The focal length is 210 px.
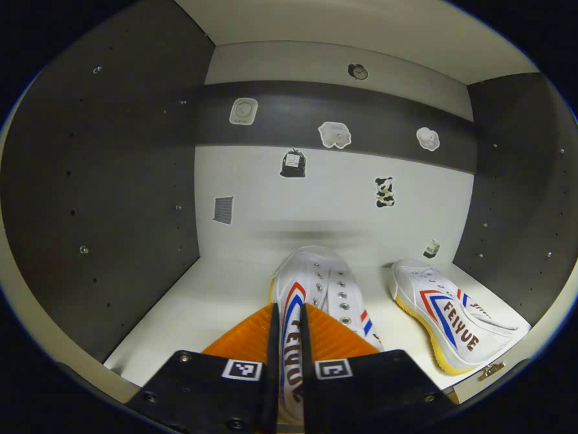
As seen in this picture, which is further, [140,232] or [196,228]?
[196,228]

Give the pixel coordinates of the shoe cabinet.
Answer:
[96,192]

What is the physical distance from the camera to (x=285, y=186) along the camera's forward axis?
326 millimetres

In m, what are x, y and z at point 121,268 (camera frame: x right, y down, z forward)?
(-0.153, 0.054, 0.137)

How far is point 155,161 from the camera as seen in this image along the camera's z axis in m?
0.185

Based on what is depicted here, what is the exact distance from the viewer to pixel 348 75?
258 millimetres

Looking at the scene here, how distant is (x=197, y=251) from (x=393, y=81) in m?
0.484

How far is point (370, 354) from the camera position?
0.226 ft

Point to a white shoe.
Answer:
(322, 286)

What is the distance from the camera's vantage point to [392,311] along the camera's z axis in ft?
0.693

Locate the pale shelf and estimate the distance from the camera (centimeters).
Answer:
(199, 302), 21.3 centimeters

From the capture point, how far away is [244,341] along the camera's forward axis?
0.295 feet

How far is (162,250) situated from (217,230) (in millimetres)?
142

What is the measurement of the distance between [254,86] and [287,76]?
5.7 centimetres

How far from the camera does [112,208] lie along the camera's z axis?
5.04 inches

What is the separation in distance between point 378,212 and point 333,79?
27.0cm

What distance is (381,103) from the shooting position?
0.888 feet

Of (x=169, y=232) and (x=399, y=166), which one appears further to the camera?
(x=399, y=166)

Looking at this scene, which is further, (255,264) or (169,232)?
(255,264)

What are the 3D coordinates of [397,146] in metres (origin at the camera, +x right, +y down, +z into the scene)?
(0.181, -0.135, 0.294)
